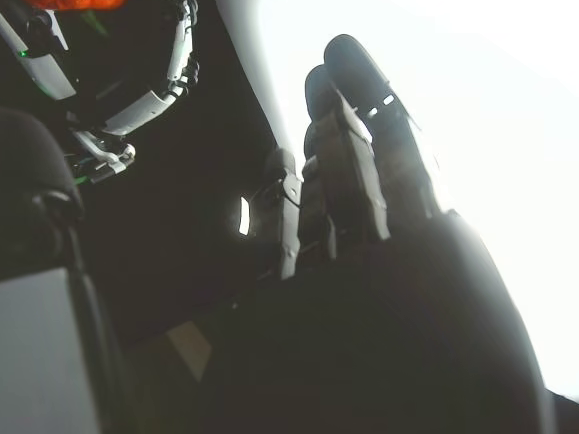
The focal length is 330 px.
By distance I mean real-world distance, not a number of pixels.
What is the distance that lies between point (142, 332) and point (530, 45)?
1.33 m

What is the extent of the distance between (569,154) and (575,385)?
399 mm

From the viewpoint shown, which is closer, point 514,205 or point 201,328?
point 514,205

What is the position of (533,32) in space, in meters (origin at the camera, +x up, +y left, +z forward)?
(0.178, -0.235, 0.303)

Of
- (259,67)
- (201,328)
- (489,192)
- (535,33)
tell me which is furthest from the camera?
(201,328)

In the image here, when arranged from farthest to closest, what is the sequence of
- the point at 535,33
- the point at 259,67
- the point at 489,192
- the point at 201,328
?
the point at 201,328 > the point at 259,67 > the point at 489,192 > the point at 535,33

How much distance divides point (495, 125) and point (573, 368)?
1.332ft

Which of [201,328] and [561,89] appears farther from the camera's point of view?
[201,328]

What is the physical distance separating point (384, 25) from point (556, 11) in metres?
0.18

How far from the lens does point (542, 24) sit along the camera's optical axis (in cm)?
29.5

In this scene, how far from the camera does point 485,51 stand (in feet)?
1.12

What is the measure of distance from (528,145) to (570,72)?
8.3cm

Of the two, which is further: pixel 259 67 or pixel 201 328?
pixel 201 328

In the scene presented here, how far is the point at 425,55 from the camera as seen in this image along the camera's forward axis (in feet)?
1.26

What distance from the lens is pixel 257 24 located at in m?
0.54

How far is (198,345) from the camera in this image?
126.6 cm

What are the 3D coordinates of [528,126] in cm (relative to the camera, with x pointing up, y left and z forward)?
(10.0, -26.3, 34.7)

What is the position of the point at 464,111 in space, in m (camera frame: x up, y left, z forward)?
(0.127, -0.211, 0.388)

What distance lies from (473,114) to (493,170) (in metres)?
0.08

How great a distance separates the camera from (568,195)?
353 millimetres

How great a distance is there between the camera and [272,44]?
0.54 meters

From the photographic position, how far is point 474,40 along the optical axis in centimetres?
34.2

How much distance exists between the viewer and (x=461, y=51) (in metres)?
0.36
